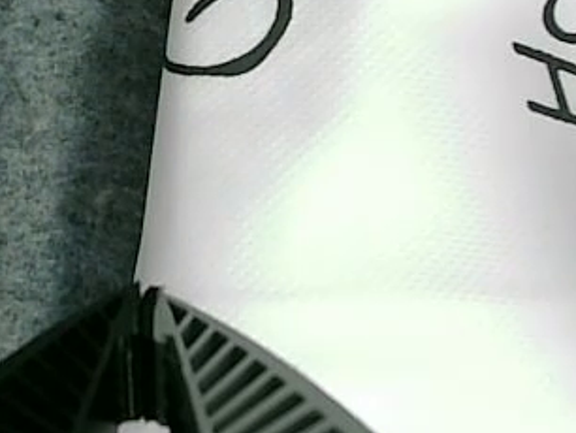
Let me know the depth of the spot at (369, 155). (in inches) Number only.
6.5

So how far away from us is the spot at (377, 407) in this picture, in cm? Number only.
16.3

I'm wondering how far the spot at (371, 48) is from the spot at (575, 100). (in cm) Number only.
4.7

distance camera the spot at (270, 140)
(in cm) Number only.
16.1

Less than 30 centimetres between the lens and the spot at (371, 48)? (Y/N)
Y

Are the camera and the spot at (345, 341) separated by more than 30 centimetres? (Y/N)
N

